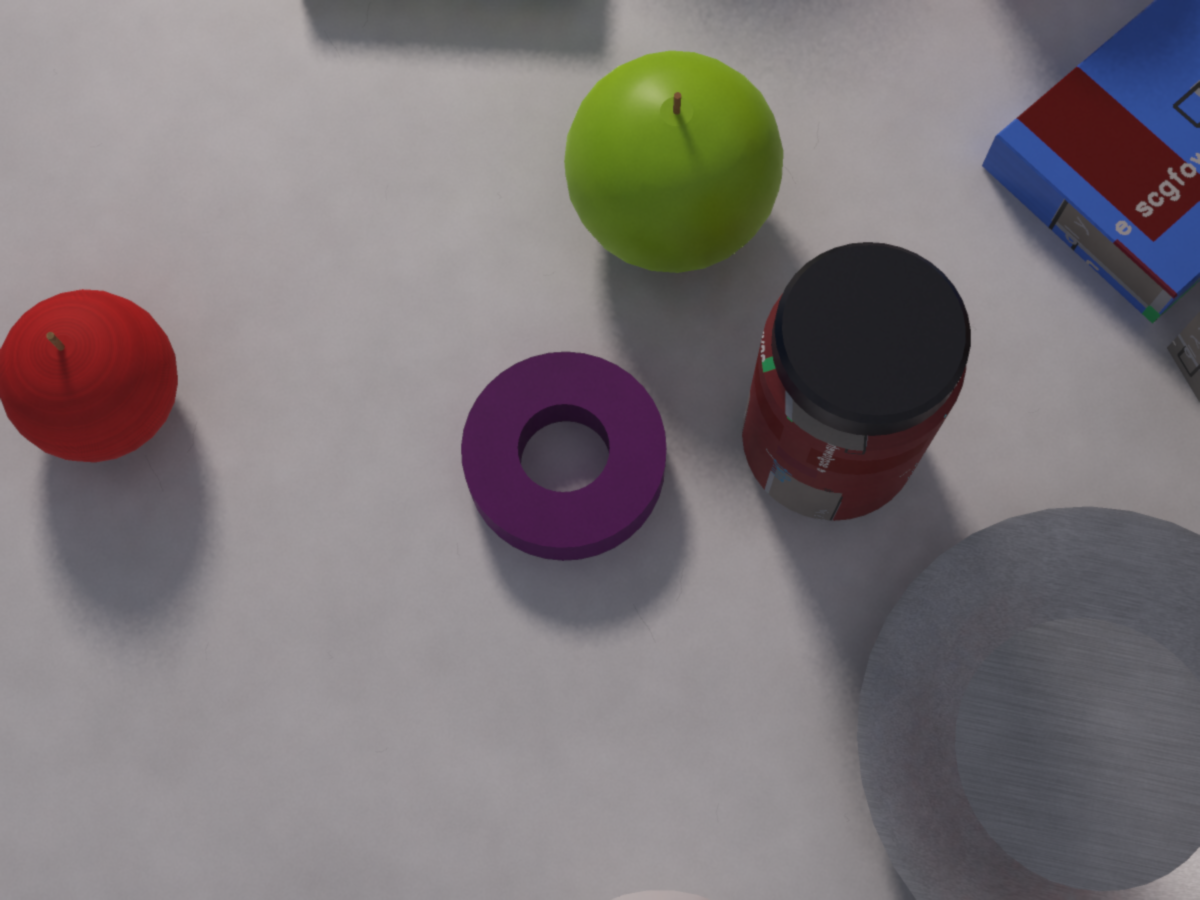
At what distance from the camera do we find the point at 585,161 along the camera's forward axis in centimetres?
52.6

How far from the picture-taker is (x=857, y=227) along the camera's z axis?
57.9cm

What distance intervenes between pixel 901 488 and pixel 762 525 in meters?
0.050

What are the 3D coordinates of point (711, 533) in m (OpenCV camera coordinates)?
(0.039, 0.029, 0.544)

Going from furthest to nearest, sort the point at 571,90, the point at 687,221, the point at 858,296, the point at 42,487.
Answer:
the point at 571,90, the point at 42,487, the point at 687,221, the point at 858,296

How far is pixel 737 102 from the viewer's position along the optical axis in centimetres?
52.1

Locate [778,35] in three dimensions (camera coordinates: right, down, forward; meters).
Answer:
(0.070, -0.163, 0.605)

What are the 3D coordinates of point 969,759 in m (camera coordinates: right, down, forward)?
(0.123, 0.103, 0.515)

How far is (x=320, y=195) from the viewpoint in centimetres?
58.7

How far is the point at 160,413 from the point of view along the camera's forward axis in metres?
0.531

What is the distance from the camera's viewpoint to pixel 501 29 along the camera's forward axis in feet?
1.993

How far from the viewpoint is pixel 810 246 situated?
1.894 feet

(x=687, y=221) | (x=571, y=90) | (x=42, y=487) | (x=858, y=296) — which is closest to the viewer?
(x=858, y=296)

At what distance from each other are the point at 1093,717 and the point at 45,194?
42.7cm

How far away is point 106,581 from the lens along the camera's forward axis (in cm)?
54.2

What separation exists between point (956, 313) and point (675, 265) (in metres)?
0.119

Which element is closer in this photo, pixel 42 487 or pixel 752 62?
pixel 42 487

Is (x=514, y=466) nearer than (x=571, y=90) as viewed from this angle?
Yes

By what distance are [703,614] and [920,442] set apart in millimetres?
108

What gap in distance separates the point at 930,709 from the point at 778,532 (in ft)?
0.262

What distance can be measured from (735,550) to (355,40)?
0.252 m

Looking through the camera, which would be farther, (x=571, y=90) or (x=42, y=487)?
(x=571, y=90)

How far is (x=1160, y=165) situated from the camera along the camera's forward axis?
0.558 m
